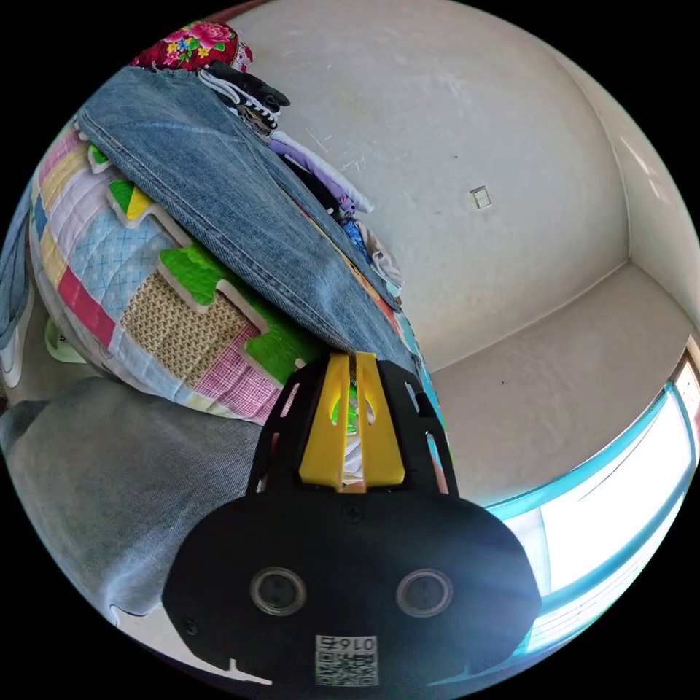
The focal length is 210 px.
Question: distance from camera to the spot at pixel <439, 502>? In inches, please.
Answer: Approx. 1.8 inches.

Question: the depth at the spot at pixel <485, 294>? In inches, please.
Answer: Approx. 52.2 inches.

Question: What distance separates the spot at pixel <492, 207> from the camera? In inches, please.
Answer: Approx. 35.7 inches.

Question: Is the spot at pixel <523, 252> nearer the camera than the spot at pixel <379, 181> is? Return a boolean.
Answer: False

Question: Give me the depth of the spot at pixel <410, 251>. In inches, please.
Answer: Approx. 45.4 inches.

Question: Give the depth of the spot at pixel <513, 224> relative to the camera. In inches, please.
Answer: Approx. 37.5 inches.

Question: Could you tell me how far apart the spot at pixel <492, 207> and the spot at pixel <485, 294> really are? In inches, please.
Answer: Approx. 25.3 inches.

